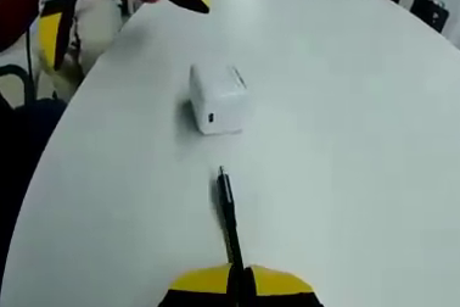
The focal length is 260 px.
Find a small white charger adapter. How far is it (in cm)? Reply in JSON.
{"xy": [219, 95], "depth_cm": 16.1}
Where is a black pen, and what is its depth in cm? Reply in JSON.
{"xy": [226, 212], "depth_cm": 13.8}
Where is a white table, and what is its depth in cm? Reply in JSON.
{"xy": [385, 139], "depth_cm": 21.6}
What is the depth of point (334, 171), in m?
0.179
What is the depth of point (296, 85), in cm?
24.8
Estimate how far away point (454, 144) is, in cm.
24.0
